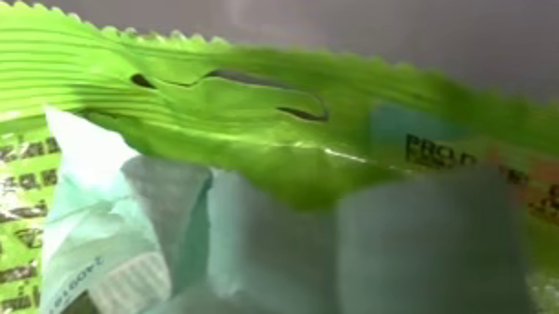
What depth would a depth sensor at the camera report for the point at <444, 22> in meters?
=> 0.10 meters
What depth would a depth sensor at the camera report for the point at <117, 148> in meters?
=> 0.10 meters
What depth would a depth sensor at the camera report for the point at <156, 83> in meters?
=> 0.11 meters
